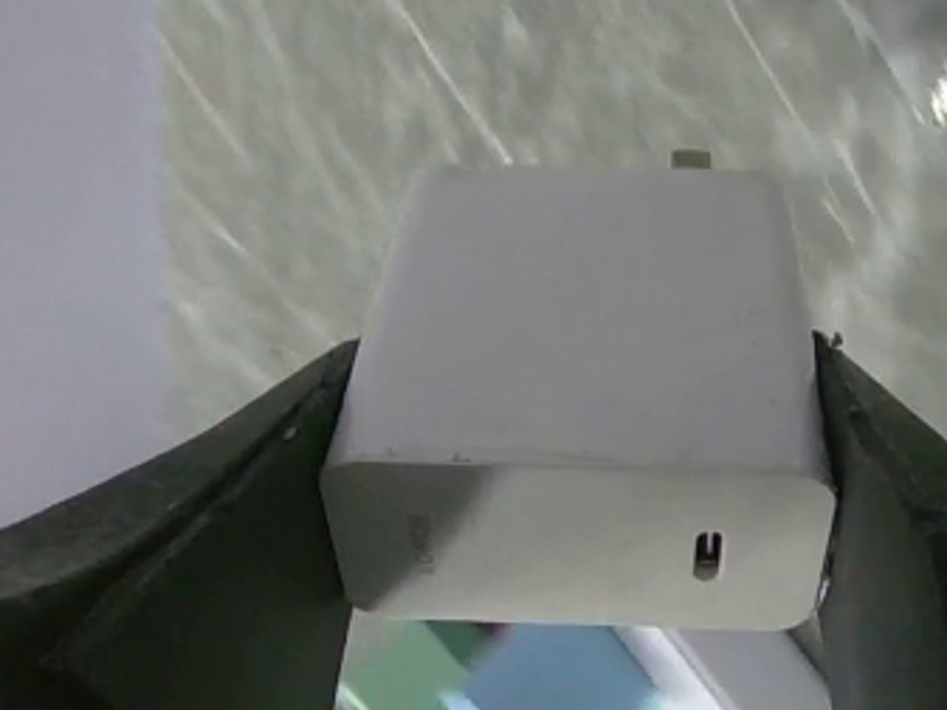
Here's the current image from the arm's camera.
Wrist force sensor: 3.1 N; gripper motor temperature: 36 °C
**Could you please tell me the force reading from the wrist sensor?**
The wrist force sensor reads 3.1 N.

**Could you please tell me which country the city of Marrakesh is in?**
Morocco

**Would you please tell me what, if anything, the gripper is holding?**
The gripper is holding a white, box-shaped charger with a small oval port.

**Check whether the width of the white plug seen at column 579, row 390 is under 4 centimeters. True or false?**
false

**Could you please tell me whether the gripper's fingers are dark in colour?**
Yes, they are.

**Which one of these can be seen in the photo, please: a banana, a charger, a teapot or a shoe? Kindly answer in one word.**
Charger

